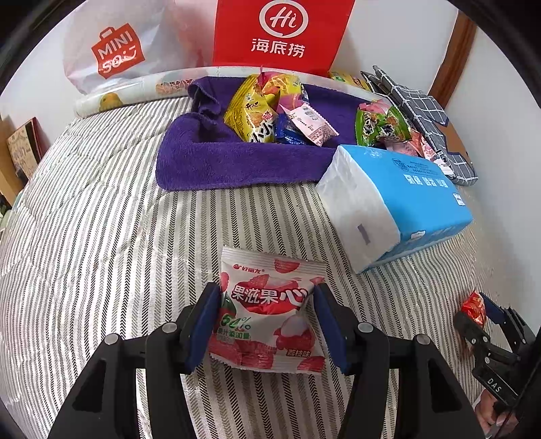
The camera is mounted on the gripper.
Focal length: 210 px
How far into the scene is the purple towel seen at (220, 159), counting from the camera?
14.8cm.
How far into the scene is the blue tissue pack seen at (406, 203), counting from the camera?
11.2cm.
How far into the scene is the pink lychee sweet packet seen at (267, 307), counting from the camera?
10.2cm.
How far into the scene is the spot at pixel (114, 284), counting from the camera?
11.2cm.
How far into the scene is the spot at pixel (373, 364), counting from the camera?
5.3cm.
